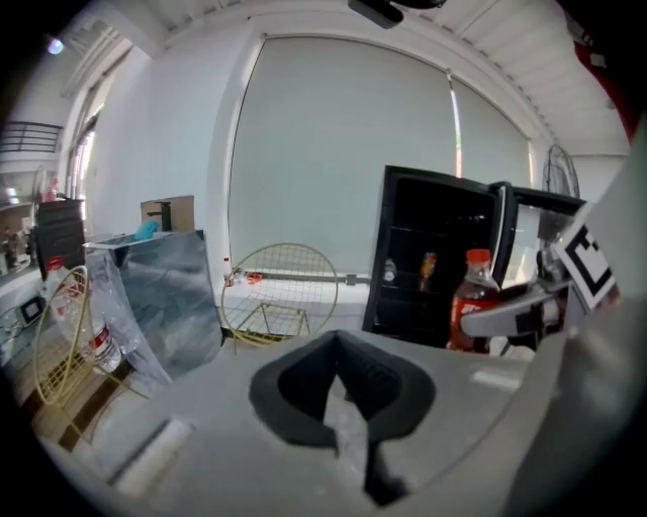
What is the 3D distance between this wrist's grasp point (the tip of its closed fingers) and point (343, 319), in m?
0.949

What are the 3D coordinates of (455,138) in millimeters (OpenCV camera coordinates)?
(1052, -990, 888)

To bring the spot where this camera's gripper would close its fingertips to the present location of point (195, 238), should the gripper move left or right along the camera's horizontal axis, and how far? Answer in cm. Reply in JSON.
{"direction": "left", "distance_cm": 70.7}

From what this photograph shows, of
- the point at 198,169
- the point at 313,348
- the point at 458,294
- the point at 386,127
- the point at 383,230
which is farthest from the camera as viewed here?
the point at 386,127

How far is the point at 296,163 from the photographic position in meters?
0.892

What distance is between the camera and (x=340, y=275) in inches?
43.07

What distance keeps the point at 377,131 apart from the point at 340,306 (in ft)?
3.969

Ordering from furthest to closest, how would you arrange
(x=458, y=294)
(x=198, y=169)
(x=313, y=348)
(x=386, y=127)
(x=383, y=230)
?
(x=386, y=127) → (x=198, y=169) → (x=383, y=230) → (x=458, y=294) → (x=313, y=348)

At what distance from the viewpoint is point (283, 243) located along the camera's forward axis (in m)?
0.989

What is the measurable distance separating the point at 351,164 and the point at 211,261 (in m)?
1.066

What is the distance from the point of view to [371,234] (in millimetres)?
1040

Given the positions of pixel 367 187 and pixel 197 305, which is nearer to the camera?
pixel 197 305

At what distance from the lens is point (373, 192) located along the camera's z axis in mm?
975

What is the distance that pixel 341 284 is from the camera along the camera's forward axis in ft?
3.584

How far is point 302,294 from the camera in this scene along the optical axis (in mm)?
964

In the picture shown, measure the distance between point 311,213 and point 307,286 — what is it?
0.496 meters

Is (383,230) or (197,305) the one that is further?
(197,305)

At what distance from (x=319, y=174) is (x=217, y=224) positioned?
2.379ft

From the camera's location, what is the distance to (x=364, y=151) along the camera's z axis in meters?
0.902

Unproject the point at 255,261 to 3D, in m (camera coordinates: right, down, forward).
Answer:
(-0.549, 0.043, 1.035)

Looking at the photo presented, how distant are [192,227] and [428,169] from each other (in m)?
1.626

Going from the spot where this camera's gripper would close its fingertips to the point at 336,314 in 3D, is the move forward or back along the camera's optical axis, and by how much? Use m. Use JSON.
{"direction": "forward", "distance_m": 0.839}

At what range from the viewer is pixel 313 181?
36.67 inches

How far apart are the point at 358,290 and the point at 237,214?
3.257 feet

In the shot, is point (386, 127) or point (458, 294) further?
point (386, 127)

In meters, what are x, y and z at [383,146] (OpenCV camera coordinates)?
(0.360, -0.749, 0.897)

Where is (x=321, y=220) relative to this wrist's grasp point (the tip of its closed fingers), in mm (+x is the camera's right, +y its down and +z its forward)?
(-70, -283, 889)
